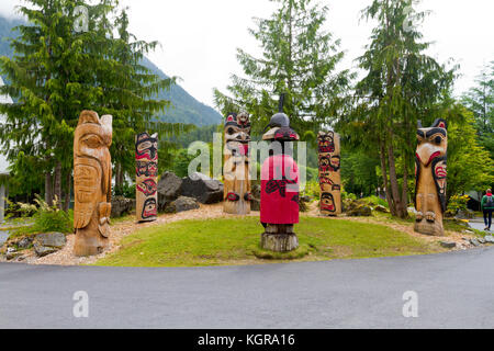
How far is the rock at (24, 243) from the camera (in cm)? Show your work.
Opposite edges: (17, 243), (32, 243)
Real size ≈ 35.7 cm
Size in the image = 32 - 17 = 15 px
Focal length ≈ 320 px
Depth = focal length · real size / size in the image = 320 · 35.7 / 15 = 761.6 cm
